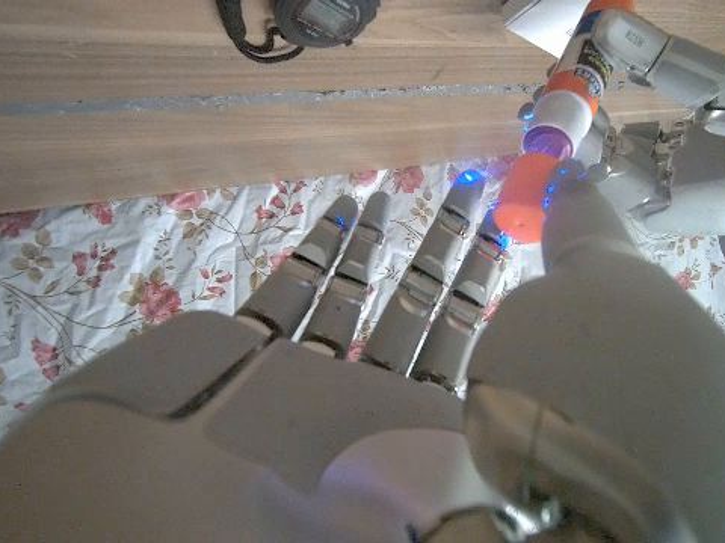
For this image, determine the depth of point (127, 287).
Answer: approximately 55.1cm
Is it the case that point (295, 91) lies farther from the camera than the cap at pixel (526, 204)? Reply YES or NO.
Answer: YES
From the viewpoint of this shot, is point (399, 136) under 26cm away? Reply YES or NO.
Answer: NO
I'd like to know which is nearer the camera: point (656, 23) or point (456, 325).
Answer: point (456, 325)
